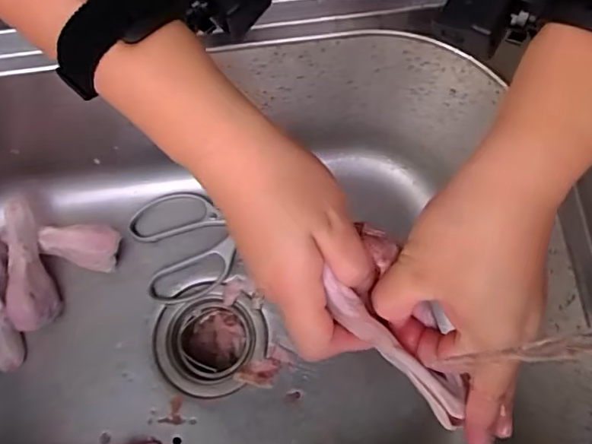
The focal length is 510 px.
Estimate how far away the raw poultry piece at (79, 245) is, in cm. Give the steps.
Edges: (37, 235), (118, 250)
Physical size ≈ 8.1 cm
Apparent size = √((118 - 37)² + (250 - 235)²) = 82 px
Depth = focal length × physical size / apparent size = 510 × 8.1 / 82 = 50.4 cm
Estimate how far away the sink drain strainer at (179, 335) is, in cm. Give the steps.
Edges: (152, 342), (268, 342)
Physical size ≈ 12.0 cm
Apparent size = 268 - 152 = 116 px
Depth = focal length × physical size / apparent size = 510 × 12.0 / 116 = 52.8 cm
